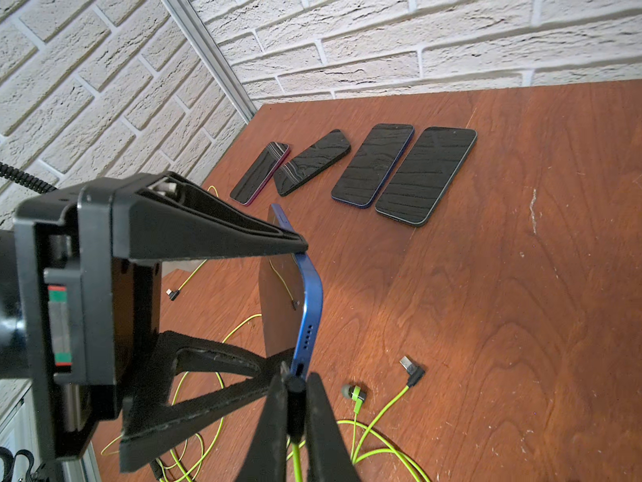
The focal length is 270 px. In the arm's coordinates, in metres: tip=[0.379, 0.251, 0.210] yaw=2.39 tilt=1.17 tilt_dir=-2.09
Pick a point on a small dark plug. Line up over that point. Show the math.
Small dark plug: pixel (296, 386)
Spot straight below the gripper: (299, 391)
Error right in the image ≈ 0.006 m
Error up in the image ≈ -0.002 m
Image right, in the arm's axes = (cos(yaw), sin(yaw)) = (cos(2.39), sin(2.39)) = (-0.731, 0.683)
Image up, in the arm's axes = (-sin(yaw), cos(yaw)) = (-0.683, -0.731)
Move = error right × image right + error up × image up = 0.006 × (-0.731, 0.683) + (-0.002) × (-0.683, -0.731) = (-0.003, 0.006) m
Target = tip + move = (0.379, 0.251) + (-0.003, 0.006) = (0.376, 0.257) m
Length of the move = √((-0.003)² + 0.006²) = 0.007 m
Lined up before moving (within 0.02 m)? 0.007 < 0.02, so yes
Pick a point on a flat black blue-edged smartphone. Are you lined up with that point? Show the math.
Flat black blue-edged smartphone: pixel (312, 300)
Spot straight below the gripper: (299, 391)
Error right in the image ≈ 0.005 m
Error up in the image ≈ 0.032 m
Image right, in the arm's axes = (cos(yaw), sin(yaw)) = (cos(2.39), sin(2.39)) = (-0.731, 0.683)
Image up, in the arm's axes = (-sin(yaw), cos(yaw)) = (-0.683, -0.731)
Move = error right × image right + error up × image up = 0.005 × (-0.731, 0.683) + 0.032 × (-0.683, -0.731) = (-0.026, -0.020) m
Target = tip + move = (0.379, 0.251) + (-0.026, -0.020) = (0.353, 0.231) m
Length of the move = √((-0.026)² + (-0.020)²) = 0.033 m
Lined up (within 0.02 m)? 0.033 ≥ 0.02, so no
